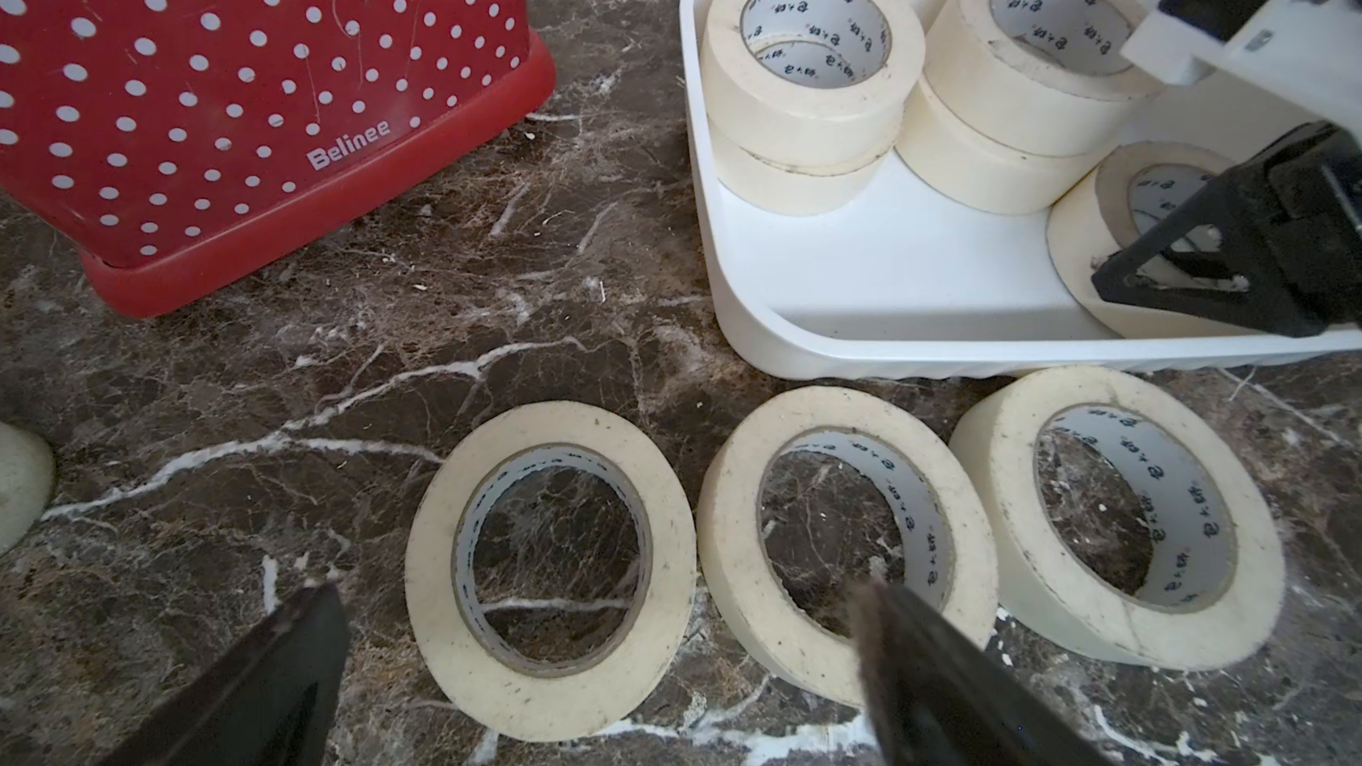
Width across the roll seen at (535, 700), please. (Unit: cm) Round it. 11 centimeters
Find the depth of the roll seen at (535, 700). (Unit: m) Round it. 0.20 meters
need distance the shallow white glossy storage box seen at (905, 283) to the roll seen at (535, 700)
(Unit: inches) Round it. 11 inches
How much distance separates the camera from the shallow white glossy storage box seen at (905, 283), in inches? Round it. 12 inches
